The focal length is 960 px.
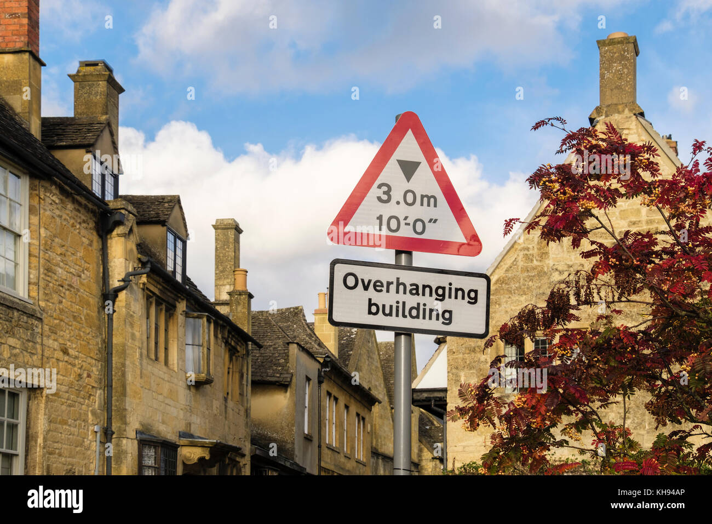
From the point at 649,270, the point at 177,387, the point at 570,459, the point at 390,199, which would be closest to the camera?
the point at 390,199

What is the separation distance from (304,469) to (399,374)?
90.2ft

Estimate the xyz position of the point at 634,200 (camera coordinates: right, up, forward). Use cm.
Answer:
(552, 121, 1908)

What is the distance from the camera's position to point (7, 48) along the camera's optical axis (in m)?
17.7

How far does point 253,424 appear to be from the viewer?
3158 centimetres

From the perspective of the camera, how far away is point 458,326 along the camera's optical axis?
15.0 feet

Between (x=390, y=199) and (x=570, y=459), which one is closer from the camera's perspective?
(x=390, y=199)

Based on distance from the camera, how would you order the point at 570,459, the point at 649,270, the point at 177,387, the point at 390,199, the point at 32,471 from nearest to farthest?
the point at 390,199 → the point at 649,270 → the point at 32,471 → the point at 570,459 → the point at 177,387

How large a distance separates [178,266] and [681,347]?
51.9 ft

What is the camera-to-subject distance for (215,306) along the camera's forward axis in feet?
103

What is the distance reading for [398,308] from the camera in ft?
14.7

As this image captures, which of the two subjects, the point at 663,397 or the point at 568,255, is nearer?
the point at 663,397

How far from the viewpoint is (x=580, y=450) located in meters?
9.17

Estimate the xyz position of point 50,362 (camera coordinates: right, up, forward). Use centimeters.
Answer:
(-485, -159, 1527)

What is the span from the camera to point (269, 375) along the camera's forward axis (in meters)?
31.5

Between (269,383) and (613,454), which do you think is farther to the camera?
(269,383)

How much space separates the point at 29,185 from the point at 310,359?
20.0 metres

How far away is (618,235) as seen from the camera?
719 inches

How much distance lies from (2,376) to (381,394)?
33.6 metres

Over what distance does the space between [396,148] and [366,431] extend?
127ft

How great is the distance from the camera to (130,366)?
1823 centimetres

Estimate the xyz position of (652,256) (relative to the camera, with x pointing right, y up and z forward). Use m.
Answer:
(2.88, 0.06, 9.37)

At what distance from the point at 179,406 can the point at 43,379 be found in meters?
6.60
